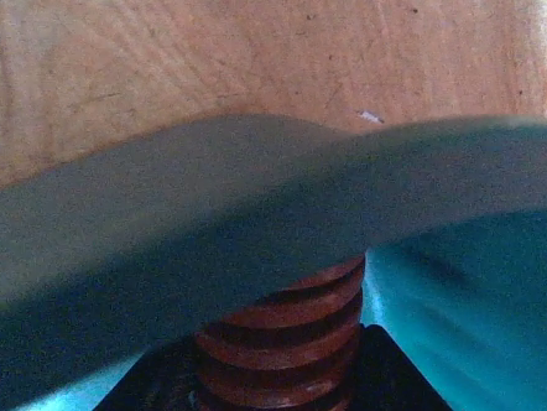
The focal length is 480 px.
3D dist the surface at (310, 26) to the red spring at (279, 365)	60 mm
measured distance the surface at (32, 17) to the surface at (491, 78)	95 mm
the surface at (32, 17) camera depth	72 mm
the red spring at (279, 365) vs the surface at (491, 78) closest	The red spring at (279, 365)
